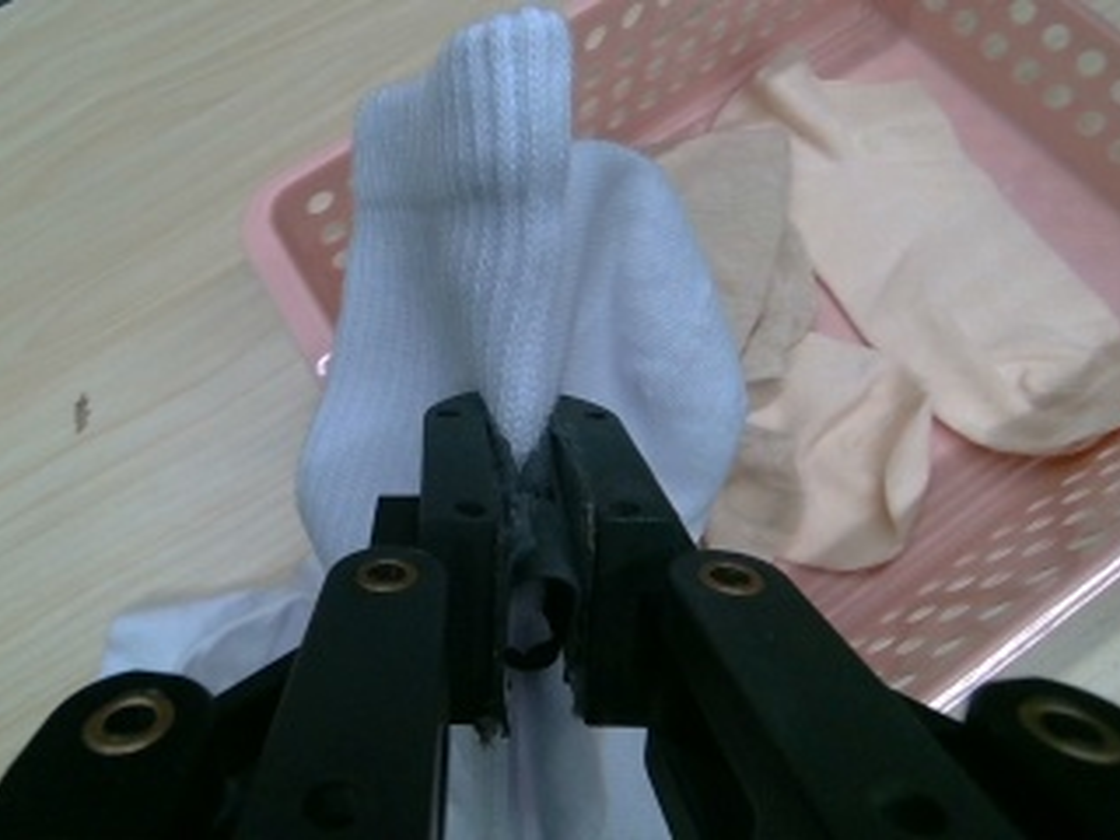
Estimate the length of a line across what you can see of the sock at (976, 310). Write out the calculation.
True span ≈ 17.6 cm
Edges: (767, 68), (1090, 441)
Span in pixels = sqrt((1090 - 767)^2 + (441 - 68)^2) = 493 px
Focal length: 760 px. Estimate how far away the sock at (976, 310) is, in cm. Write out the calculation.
Distance = focal length * true span / span in pixels = 760 * 17.6 / 493 = 27.1 cm
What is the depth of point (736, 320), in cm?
25.9
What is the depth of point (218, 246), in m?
0.315
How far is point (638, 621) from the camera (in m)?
0.079
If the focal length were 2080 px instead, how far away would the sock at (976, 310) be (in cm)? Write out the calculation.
Distance = focal length * true span / span in pixels = 2080 * 17.6 / 493 = 74.3 cm
